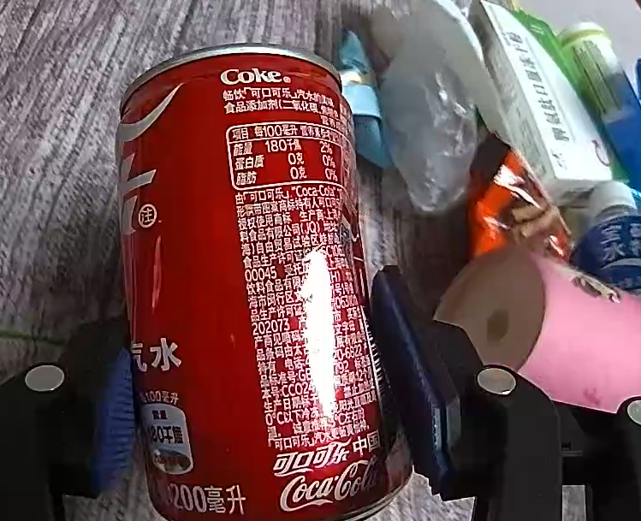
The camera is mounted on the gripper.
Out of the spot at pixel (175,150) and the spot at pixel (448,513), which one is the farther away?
spot at pixel (448,513)
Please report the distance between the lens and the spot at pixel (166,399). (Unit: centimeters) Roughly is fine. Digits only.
9
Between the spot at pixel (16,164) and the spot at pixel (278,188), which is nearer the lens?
spot at pixel (278,188)
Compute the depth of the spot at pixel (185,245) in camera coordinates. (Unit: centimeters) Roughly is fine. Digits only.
9
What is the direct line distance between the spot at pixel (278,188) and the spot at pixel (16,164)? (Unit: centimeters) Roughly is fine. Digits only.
16
